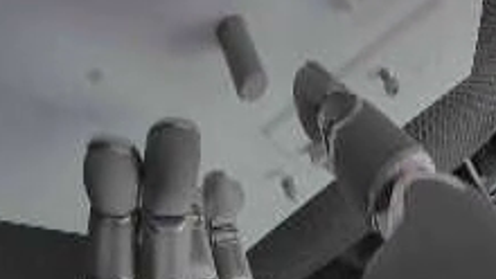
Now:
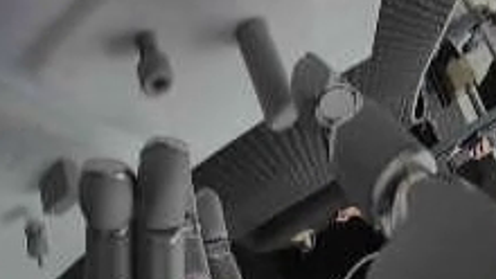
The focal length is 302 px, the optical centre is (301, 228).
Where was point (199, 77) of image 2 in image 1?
[386, 75]
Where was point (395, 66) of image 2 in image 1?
[488, 69]
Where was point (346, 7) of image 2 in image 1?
[460, 29]
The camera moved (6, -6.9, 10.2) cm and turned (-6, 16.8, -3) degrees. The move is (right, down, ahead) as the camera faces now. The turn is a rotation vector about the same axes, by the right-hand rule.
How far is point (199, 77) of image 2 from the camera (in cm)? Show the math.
Match in image 1: (386, 75)
Lens distortion: too large to triangulate
Depth by eye: about 14.4 cm
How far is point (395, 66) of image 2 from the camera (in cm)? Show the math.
Match in image 1: (488, 69)
Lens distortion: too large to triangulate
Depth by eye: about 28.3 cm
